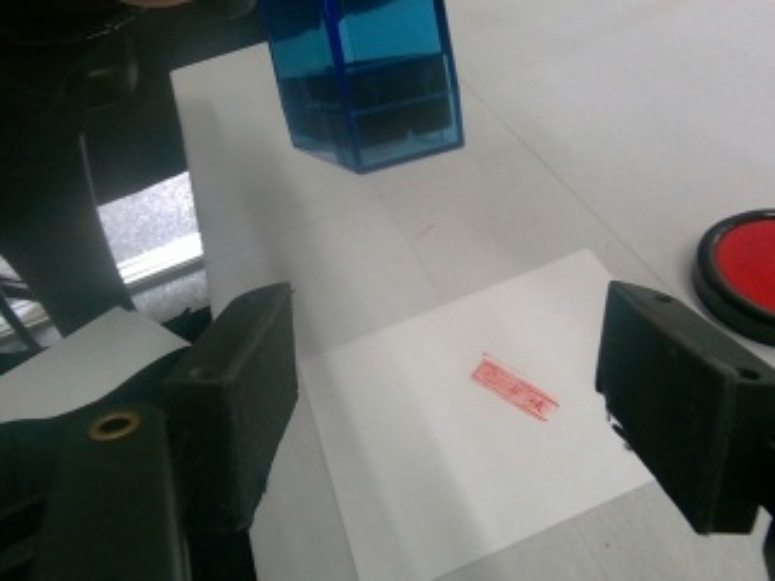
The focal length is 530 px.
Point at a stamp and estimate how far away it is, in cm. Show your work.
Position in the image: (492, 376)
Edge pixels: (477, 366), (551, 412)
Apparent size = √((551 - 477)² + (412 - 366)²) = 87 px
True size ≈ 3.5 cm
Depth = focal length · true size / apparent size = 530 · 3.5 / 87 = 21.3 cm
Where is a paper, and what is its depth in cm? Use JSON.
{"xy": [461, 473], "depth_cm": 19.5}
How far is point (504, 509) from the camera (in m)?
0.18
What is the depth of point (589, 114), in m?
0.32
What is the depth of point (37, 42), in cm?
22.1
